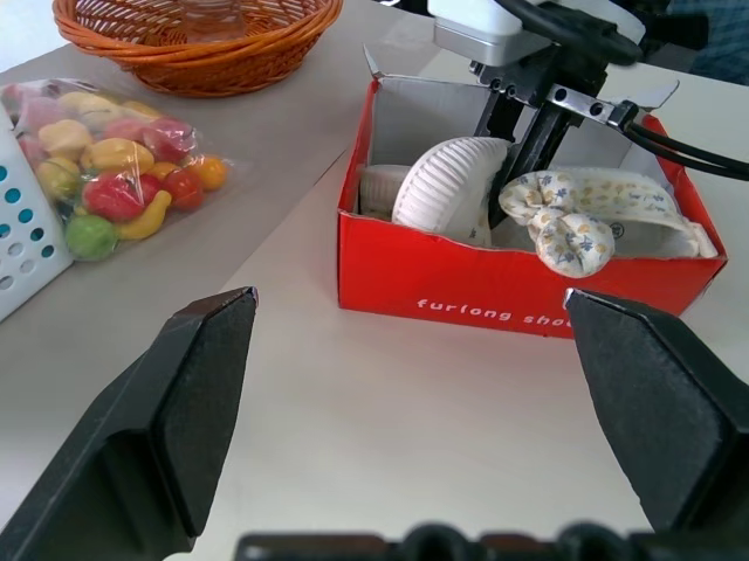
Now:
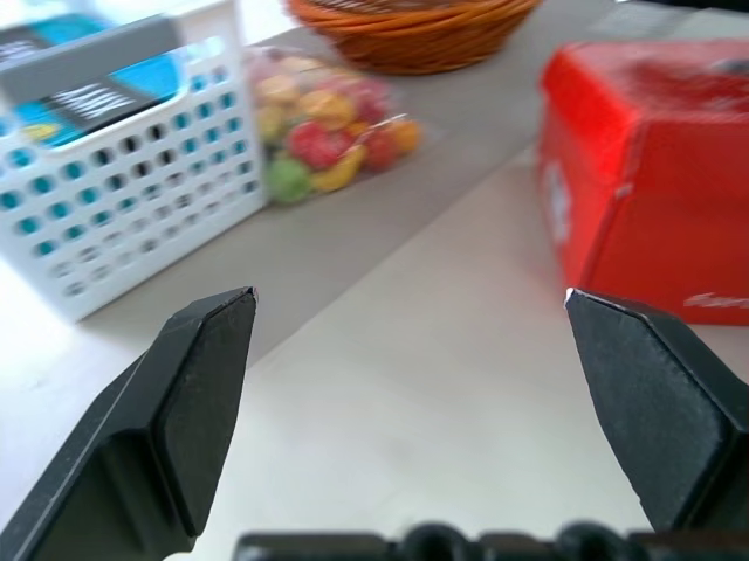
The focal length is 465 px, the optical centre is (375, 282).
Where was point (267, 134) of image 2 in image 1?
[57, 192]
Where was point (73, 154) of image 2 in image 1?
out of view
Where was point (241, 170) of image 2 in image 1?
[33, 236]
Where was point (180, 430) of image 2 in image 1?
on the gripper
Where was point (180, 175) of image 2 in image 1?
out of view
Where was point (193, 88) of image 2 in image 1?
out of view
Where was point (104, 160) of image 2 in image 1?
out of view
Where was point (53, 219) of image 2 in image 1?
out of view
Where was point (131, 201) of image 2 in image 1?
out of view
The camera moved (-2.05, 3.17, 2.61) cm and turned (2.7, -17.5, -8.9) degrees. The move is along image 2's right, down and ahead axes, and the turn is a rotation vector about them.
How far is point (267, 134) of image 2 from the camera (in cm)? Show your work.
Match in image 1: (57, 192)
Lens distortion: small
With the camera's turn undone = (57, 192) rotated by (-2.7, 17.5, 8.9) degrees = (248, 194)
Parallax in y = 194 − 134 = 60 px
Pixels from centre = 194 − 282 = -88 px
Depth = (focal length × move down − pixels from centre × move ahead) ÷ parallax = (465 × 3.17 − (-88) × 2.61) ÷ 60 = (1474.05 − (-229.68)) ÷ 60 = 1703.73 ÷ 60 = 28.4 cm
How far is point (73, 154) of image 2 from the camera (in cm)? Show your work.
Match in image 1: out of view, so can't triangulate
Depth by eye ≈ 20.7 cm
